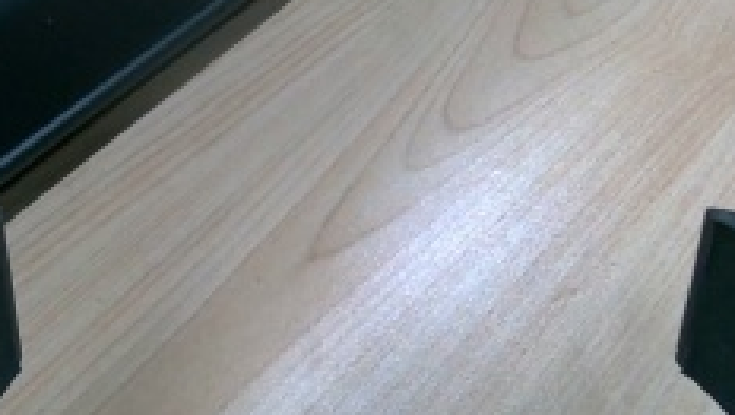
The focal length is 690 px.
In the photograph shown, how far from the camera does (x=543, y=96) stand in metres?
0.192

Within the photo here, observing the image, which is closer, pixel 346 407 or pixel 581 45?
pixel 346 407

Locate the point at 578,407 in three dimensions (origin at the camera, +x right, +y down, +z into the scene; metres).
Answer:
(0.041, 0.039, 0.143)

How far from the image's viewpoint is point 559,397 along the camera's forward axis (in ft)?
0.474

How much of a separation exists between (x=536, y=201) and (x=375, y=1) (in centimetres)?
8.8

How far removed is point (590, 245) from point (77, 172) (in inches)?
5.30

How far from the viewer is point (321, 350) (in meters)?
0.152

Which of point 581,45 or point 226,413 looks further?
point 581,45

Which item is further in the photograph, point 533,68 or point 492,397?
point 533,68

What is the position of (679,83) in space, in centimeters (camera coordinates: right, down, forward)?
(8.1, -3.3, 19.2)

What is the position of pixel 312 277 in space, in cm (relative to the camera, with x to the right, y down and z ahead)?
(-1.4, 1.6, 16.2)

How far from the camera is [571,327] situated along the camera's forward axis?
0.500 feet

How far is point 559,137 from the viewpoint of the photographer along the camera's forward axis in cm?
18.3

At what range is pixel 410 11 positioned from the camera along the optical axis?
0.706 feet

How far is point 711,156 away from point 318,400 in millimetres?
111

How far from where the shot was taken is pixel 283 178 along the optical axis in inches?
7.07

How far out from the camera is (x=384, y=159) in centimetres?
18.1

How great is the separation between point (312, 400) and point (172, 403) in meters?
0.030

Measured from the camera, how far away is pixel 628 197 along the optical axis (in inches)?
6.70

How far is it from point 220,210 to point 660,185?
0.107 metres

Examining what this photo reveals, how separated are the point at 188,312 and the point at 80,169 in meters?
0.059
